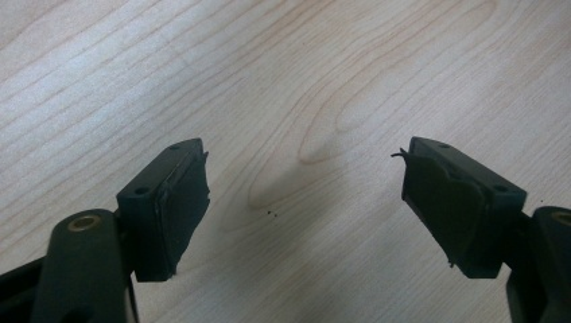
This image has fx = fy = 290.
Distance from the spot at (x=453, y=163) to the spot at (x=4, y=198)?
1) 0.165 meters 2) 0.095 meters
1
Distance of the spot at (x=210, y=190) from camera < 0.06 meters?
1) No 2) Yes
1
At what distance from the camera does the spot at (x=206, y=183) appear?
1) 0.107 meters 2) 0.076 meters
1
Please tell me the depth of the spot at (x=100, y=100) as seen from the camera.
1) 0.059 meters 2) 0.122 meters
2
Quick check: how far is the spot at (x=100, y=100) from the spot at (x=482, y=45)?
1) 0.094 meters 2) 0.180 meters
2
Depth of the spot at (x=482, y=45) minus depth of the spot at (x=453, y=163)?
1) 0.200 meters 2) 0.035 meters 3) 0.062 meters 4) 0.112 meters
3
